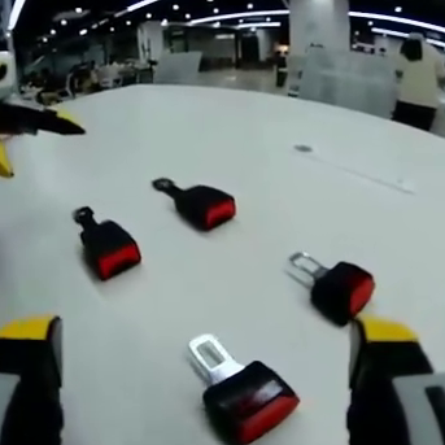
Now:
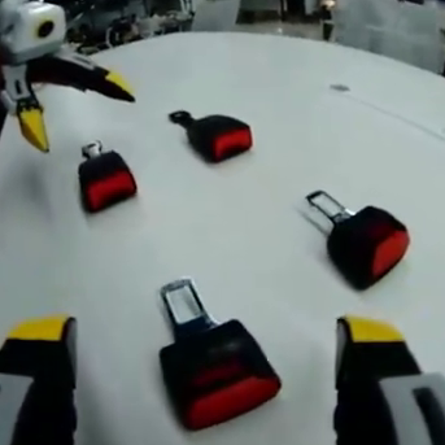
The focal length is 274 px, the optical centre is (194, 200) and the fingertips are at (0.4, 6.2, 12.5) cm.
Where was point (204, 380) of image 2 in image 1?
[241, 408]
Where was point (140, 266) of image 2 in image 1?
[159, 328]
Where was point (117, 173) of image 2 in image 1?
[123, 244]
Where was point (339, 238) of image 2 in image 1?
[320, 289]
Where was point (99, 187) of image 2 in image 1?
[108, 258]
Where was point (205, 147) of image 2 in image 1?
[195, 216]
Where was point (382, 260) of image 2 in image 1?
[356, 302]
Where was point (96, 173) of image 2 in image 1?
[104, 245]
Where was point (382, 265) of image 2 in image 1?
[356, 305]
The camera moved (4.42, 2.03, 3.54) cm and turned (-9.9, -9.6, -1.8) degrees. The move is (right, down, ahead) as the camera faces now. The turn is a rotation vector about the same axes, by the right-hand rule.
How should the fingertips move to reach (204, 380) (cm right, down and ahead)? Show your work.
In image 1: (241, 408)
Lens distortion: too large to triangulate
Depth ≈ 10.1 cm
Right of the camera ≈ 0.4 cm
Down from the camera ≈ 7.9 cm
From the fingertips = (right, down, depth) − fingertips = (0.4, 7.9, 10.1) − (0.4, 6.2, 12.5) = (0.0, 1.7, -2.4) cm
Between the fingers? maybe
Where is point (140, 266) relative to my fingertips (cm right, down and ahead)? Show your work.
In image 1: (159, 328)
Lens distortion: large, but it mostly cancels out here
Without the rotation = (159, 328) rotated by (9.9, 9.6, 1.8) degrees = (203, 273)
Shift in x = 203 − 140 = 63 px
Pixels from centre = 203 − 194 = 9 px
Depth = (focal length × move right − pixels from centre × move ahead) ÷ shift = (274 × 4.42 − 9 × 3.54) ÷ 63 = (1211.08 − 31.86) ÷ 63 = 1179.22 ÷ 63 = 18.7 cm
Right of the camera ≈ -3.8 cm
Down from the camera ≈ 4.7 cm
From the fingertips = (right, down, depth) − fingertips = (-3.8, 4.7, 18.7) − (0.4, 6.2, 12.5) = (-4.2, -1.5, 6.2) cm
Between the fingers? no
